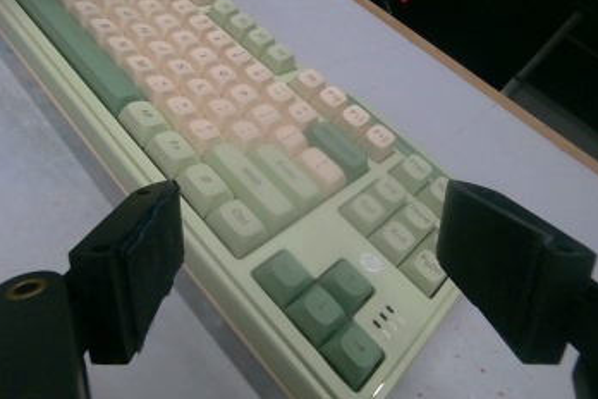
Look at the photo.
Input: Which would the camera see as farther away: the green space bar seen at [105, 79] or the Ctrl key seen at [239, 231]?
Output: The green space bar, by depth.
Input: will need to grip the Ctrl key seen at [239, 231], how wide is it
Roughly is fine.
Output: It's about 0.02 m across.
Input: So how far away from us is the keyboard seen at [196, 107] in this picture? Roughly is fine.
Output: Its depth is about 0.20 m.
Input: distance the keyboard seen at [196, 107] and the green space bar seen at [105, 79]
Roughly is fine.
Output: Close to 0.05 m.
